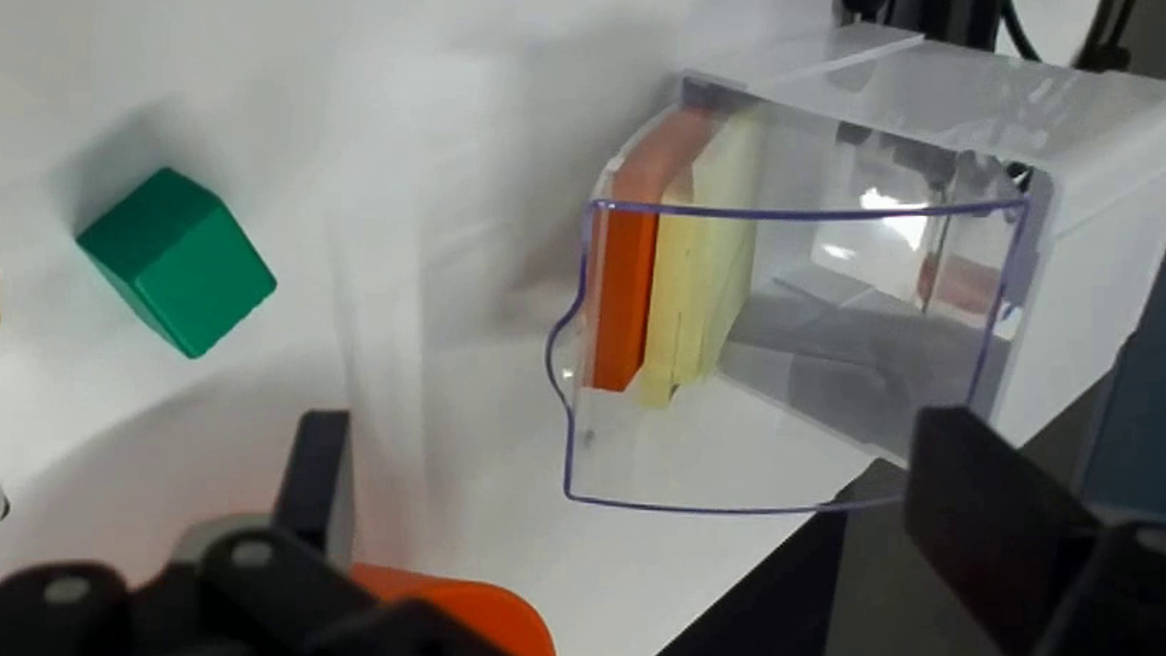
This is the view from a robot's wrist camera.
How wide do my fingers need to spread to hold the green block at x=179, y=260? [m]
0.042 meters.
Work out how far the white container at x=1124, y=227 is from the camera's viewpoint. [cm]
34.4 centimeters.
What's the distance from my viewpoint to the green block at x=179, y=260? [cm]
24.6 centimeters.
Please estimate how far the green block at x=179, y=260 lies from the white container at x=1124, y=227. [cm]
30.3 centimeters.
